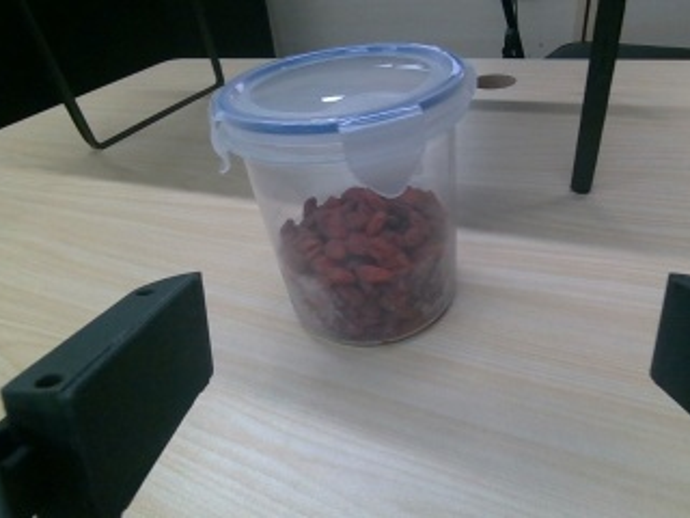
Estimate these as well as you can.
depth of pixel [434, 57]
20.0 cm

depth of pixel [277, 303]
26.3 cm

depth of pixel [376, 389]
20.6 cm

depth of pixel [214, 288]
28.4 cm

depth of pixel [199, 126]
51.7 cm

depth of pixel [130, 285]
29.8 cm

